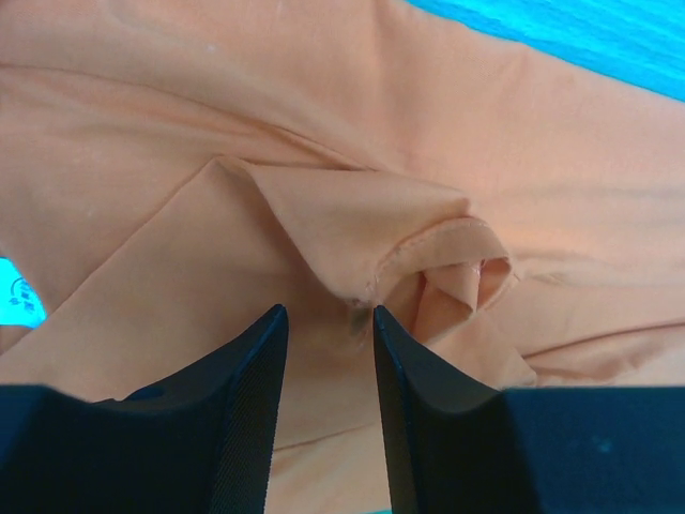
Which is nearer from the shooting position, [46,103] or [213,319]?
[46,103]

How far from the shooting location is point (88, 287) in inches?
5.07

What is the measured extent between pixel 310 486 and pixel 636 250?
20.7 cm

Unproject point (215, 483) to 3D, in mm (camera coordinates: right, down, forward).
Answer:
(-21, 36, 67)

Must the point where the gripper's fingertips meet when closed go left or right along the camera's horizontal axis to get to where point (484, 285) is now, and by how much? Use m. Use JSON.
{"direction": "right", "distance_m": 0.058}

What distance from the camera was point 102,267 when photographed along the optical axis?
0.426 feet

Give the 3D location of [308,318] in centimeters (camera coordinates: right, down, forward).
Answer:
(-1.4, 2.1, 15.8)

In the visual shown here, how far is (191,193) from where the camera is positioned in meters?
0.13

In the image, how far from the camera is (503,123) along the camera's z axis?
6.67 inches

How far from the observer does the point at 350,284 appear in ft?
0.49

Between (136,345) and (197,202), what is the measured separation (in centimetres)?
5.1

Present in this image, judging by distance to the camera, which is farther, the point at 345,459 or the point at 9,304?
the point at 345,459

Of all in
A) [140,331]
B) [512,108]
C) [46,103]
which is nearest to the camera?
[46,103]

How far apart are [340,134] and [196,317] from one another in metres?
0.08

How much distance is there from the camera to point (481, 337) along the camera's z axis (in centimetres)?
18.3

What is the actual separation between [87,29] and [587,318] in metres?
0.25

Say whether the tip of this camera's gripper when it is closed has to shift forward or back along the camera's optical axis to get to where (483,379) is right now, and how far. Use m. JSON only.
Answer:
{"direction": "forward", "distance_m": 0.033}

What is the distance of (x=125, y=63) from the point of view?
0.382 ft

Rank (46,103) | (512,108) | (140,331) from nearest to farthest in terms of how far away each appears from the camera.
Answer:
(46,103), (140,331), (512,108)

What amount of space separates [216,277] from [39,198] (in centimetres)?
5.6

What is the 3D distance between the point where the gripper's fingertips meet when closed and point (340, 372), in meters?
0.03

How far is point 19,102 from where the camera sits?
0.12 m

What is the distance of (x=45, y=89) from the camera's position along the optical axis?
11.4 centimetres

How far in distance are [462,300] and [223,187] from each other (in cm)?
9.1

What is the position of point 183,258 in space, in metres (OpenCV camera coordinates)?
(-0.053, -0.001, 0.137)

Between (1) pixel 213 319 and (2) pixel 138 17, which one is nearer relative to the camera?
(2) pixel 138 17

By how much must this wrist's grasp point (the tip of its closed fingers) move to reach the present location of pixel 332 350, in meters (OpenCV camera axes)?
(0.001, 0.016, 0.014)
